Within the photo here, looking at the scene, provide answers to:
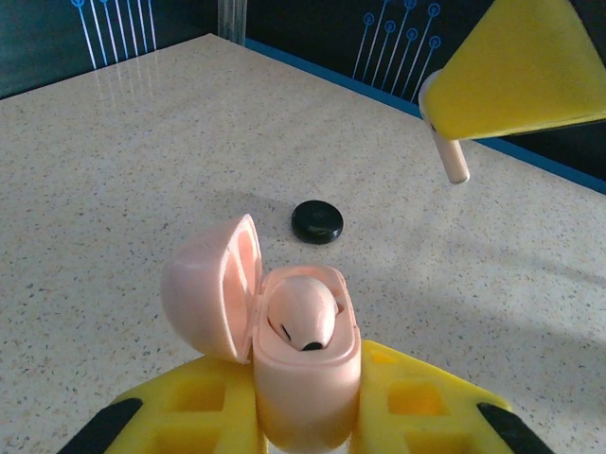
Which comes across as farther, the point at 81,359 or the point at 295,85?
the point at 295,85

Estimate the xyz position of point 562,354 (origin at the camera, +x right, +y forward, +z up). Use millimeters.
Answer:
(215, 302, -106)

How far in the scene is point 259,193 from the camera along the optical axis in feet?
1.254

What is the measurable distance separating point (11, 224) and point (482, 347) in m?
0.401

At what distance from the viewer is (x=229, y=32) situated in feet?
2.218

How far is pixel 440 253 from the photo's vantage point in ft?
1.187

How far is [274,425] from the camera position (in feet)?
0.214

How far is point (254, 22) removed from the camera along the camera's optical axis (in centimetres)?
67.7

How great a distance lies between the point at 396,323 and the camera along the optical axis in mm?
298

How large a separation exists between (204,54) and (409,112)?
0.346 metres

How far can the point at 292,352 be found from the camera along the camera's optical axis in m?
0.063

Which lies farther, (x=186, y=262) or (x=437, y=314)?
(x=437, y=314)

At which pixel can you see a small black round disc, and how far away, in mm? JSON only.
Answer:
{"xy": [317, 222], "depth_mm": 338}

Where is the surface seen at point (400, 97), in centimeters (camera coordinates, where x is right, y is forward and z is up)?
(16.4, 61.8, 21.7)

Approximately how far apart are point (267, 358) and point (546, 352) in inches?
12.85

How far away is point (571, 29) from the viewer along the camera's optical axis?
7.1 cm

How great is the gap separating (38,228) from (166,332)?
15.2 centimetres

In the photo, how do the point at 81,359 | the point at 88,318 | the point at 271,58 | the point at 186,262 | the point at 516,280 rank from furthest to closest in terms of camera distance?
the point at 271,58 > the point at 516,280 > the point at 88,318 > the point at 81,359 > the point at 186,262
